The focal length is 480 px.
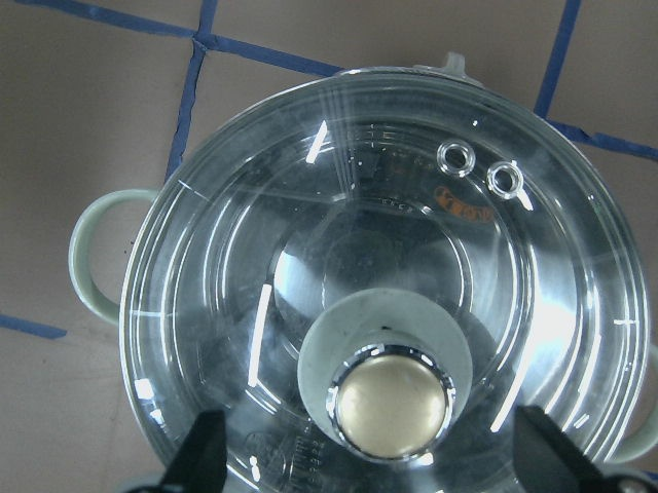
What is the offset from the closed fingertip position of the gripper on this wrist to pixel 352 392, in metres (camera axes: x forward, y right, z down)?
(-0.002, -0.005, -0.009)

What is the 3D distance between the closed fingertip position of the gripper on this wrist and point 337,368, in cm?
1.9

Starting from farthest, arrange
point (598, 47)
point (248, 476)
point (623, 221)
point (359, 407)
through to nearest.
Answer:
point (598, 47) → point (248, 476) → point (623, 221) → point (359, 407)

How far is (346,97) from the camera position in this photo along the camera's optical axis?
20.8 cm

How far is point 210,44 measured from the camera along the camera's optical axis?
1.101ft

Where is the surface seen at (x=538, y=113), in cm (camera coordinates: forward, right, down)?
(33.8, 14.7, -9.4)

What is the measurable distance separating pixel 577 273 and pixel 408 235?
0.307 feet

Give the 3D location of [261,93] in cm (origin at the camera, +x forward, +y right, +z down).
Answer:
(34.0, -4.9, -10.9)

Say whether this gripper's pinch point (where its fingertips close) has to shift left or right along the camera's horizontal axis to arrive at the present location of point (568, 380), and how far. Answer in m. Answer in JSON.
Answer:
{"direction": "right", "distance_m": 0.104}

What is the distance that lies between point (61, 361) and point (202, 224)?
0.23 metres

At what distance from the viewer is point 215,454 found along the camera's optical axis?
0.438 feet

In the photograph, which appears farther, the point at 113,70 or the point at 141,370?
the point at 113,70

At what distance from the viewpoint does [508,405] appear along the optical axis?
25.4 centimetres

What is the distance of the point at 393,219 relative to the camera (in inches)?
10.95

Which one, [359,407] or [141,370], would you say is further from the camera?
[141,370]

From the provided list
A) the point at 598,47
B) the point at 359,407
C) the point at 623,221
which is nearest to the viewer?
the point at 359,407

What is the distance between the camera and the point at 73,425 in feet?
1.25

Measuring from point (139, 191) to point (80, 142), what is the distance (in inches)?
6.25

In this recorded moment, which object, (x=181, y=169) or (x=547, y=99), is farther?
(x=547, y=99)

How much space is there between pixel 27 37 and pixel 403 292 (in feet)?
1.10

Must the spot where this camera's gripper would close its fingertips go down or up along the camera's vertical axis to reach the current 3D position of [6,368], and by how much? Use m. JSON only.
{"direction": "down", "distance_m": 0.038}

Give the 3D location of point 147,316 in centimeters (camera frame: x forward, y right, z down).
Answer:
(22.4, -8.6, 3.3)

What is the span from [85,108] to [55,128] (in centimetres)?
2.8

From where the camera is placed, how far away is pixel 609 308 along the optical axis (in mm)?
217

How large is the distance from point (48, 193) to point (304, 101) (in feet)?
0.81

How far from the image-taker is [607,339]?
0.22 metres

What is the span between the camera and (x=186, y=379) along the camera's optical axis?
0.784 feet
